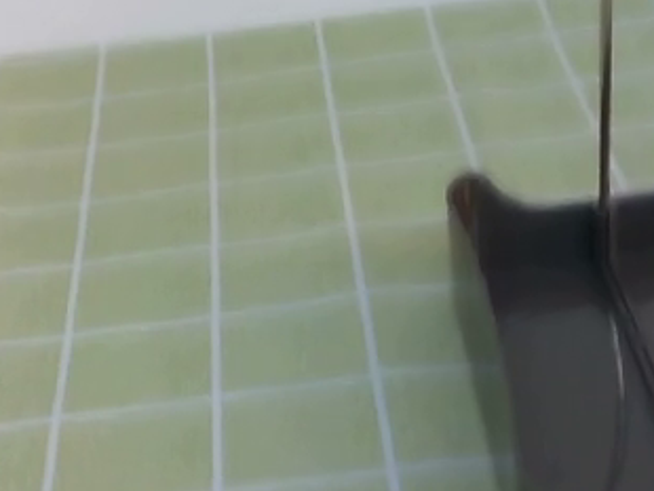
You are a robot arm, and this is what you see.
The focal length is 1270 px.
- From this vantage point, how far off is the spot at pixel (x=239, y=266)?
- Depth: 17.9 inches.
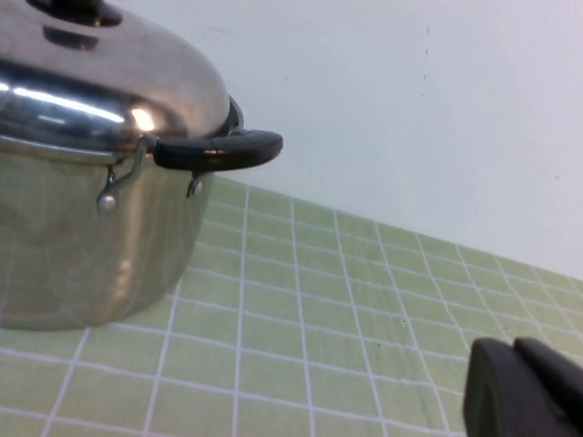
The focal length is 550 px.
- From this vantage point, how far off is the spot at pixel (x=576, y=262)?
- Depth: 24.5 inches.
